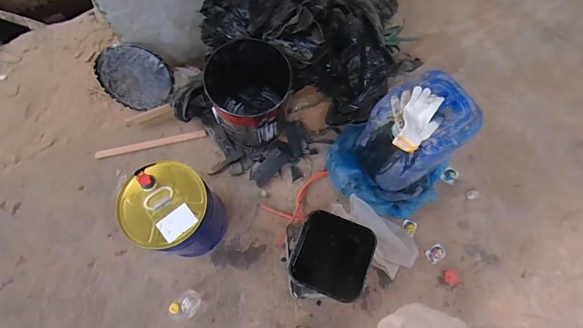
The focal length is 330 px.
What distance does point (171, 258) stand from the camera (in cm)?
122.9

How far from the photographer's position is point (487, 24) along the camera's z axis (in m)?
1.708

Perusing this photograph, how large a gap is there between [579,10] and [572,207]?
1.056m

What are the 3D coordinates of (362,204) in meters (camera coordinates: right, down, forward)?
(0.257, 0.145, 1.199)

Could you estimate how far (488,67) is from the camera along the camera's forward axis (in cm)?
155.0

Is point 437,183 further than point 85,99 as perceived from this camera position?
No

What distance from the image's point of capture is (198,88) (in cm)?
131.0

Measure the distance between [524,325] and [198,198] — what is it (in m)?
1.212

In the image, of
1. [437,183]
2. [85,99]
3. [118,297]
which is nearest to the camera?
[118,297]

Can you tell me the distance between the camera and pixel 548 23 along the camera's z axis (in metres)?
1.594

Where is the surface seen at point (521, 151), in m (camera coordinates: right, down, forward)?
(0.974, -0.052, 1.410)

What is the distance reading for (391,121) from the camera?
1.050 m

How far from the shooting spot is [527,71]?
1.597 metres

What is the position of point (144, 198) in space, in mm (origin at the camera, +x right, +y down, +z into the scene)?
(-425, 99, 964)

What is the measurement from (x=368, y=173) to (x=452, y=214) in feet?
1.190

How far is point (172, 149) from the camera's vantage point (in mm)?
1397

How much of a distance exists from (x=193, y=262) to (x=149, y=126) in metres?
0.600

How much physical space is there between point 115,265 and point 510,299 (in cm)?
144.5

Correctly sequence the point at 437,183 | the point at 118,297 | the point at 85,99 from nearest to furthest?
the point at 118,297 → the point at 437,183 → the point at 85,99

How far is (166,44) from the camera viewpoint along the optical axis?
1375 millimetres

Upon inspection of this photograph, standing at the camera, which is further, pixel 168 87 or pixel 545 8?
pixel 545 8

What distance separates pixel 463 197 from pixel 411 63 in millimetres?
616

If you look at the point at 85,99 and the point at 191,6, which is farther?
the point at 85,99
